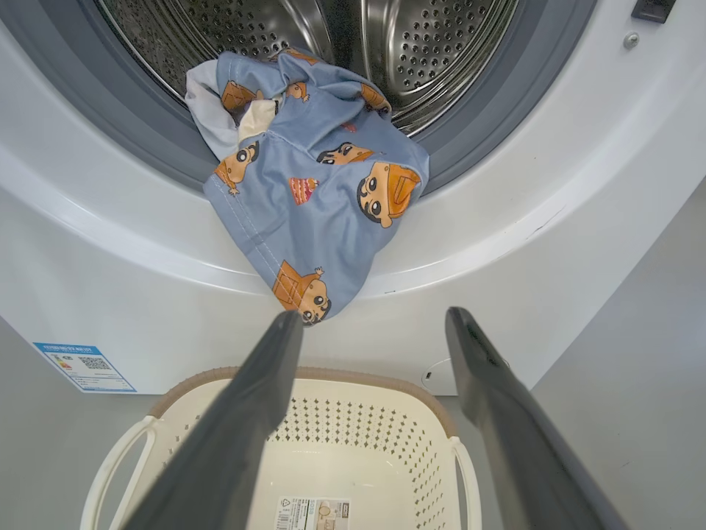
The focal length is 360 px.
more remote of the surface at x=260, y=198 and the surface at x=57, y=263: The surface at x=57, y=263.
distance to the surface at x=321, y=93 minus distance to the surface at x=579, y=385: -215 millimetres.
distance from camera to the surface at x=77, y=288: 306 millimetres.
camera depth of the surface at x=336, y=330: 354 millimetres.
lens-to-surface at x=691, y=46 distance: 177 millimetres.
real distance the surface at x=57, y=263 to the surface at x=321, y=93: 239 millimetres.
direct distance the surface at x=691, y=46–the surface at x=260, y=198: 272 millimetres.
